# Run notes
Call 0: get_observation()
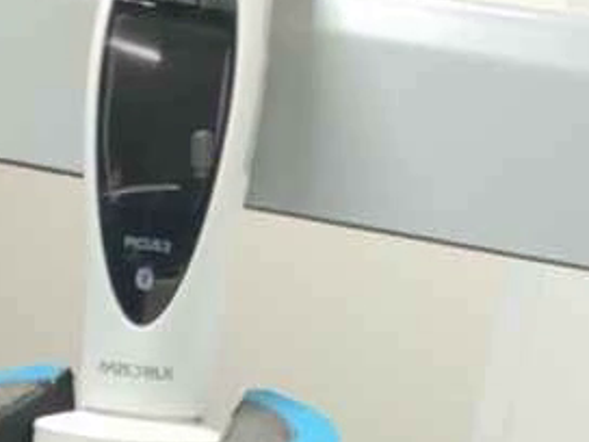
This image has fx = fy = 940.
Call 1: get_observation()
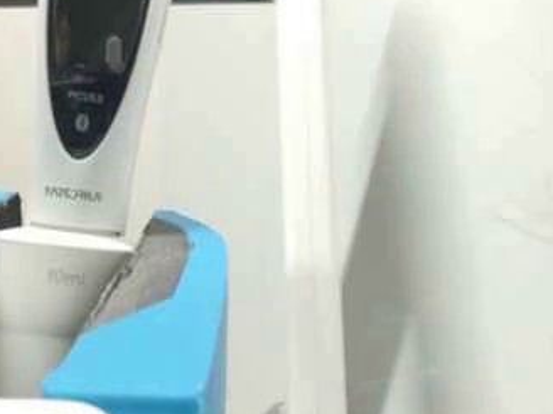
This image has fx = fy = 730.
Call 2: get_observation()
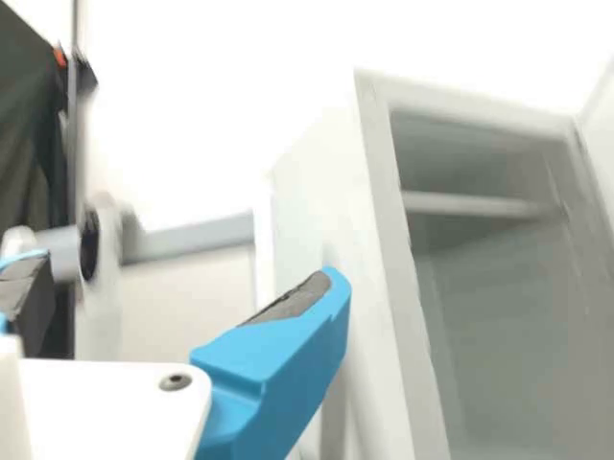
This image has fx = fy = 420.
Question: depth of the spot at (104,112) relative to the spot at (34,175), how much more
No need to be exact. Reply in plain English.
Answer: 18 cm.

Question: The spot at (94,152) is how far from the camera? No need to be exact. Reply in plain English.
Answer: 128 cm or so.

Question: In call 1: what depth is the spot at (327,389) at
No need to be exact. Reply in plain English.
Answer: It's 27 cm away.

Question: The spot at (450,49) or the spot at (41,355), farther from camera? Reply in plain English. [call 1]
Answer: The spot at (450,49) is more distant.

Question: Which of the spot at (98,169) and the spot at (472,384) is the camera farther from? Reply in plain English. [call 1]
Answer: That would be the spot at (472,384).

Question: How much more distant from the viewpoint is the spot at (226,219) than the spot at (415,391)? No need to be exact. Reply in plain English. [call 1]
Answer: 13 cm more distance.

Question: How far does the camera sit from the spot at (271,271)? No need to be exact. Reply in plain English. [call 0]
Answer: The depth is 117 cm.

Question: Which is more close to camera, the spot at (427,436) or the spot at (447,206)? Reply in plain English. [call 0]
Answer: The spot at (447,206) is closer.

